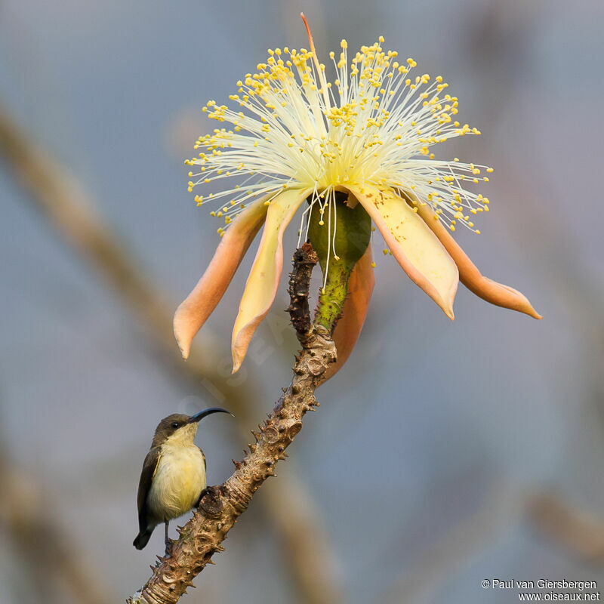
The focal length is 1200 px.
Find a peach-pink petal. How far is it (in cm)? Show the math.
Pixel: (264, 272)
Edge pixels: (232, 371), (291, 189)
Size in the image = sqrt((291 - 232)^2 + (371 - 189)^2) = 191 px
Actual size ≈ 11.2 cm
Distance = focal length * actual size / size in the image = 1200 * 11.2 / 191 = 70.4 cm
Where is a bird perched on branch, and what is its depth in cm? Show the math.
Pixel: (171, 475)
Edge pixels: (140, 549), (190, 416)
Size in the image = sqrt((190 - 140)^2 + (549 - 416)^2) = 142 px
Actual size ≈ 9.1 cm
Distance = focal length * actual size / size in the image = 1200 * 9.1 / 142 = 76.9 cm
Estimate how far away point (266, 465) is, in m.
0.654
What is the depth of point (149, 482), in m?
0.780
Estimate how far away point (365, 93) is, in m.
0.805
